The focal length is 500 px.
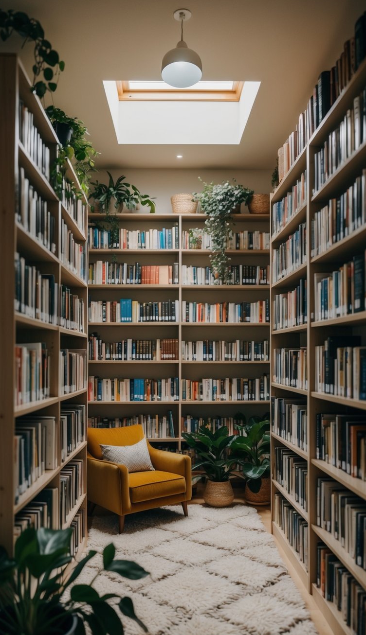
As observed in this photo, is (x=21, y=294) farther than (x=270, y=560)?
No

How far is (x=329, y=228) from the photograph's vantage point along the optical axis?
2554mm

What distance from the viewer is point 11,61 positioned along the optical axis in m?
1.91

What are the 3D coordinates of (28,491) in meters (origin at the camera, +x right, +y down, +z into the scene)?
(-0.65, 0.73, 2.13)

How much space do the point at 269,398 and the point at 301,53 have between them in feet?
8.80

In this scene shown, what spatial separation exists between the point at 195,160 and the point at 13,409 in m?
3.58

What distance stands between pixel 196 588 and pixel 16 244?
214 centimetres

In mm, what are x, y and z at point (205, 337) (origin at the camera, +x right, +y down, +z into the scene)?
(231, 206, 5148)

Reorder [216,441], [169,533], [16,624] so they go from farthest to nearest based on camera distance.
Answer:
1. [216,441]
2. [169,533]
3. [16,624]

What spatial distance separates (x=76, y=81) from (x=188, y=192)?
202 centimetres

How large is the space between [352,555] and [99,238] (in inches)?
140

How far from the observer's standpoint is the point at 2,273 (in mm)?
1884

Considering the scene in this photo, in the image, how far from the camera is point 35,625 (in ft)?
5.97

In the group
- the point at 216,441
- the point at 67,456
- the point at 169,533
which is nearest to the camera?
the point at 67,456

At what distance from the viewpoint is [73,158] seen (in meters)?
3.99

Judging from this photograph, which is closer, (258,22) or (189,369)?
(258,22)

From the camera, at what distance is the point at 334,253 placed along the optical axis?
252cm

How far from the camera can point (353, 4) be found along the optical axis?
2.57m

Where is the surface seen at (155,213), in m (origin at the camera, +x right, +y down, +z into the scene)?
(-0.27, -1.02, 4.93)

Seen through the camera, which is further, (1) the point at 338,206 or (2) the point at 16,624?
(1) the point at 338,206

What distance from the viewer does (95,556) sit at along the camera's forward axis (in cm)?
326

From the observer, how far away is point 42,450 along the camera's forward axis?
2487 mm

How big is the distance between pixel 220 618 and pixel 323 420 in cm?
113
